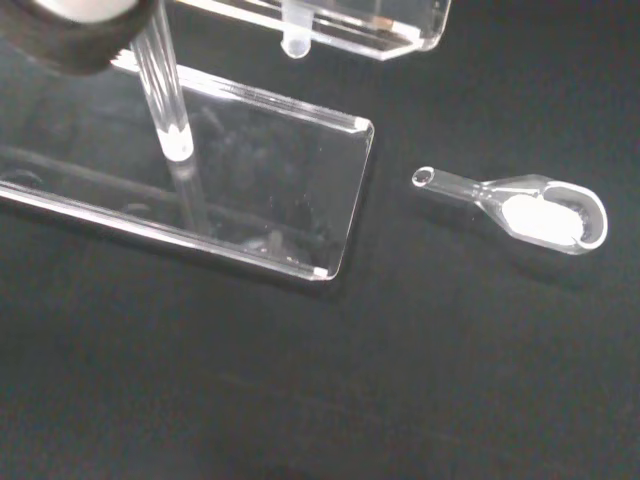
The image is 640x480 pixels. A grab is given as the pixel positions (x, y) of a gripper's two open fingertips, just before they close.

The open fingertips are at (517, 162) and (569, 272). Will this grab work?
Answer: Yes

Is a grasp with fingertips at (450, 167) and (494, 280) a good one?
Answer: No

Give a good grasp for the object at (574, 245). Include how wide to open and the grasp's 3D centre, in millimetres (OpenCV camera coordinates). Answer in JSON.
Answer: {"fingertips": [[540, 159], [544, 241]], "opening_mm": 49, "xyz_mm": [121, -23, 339]}

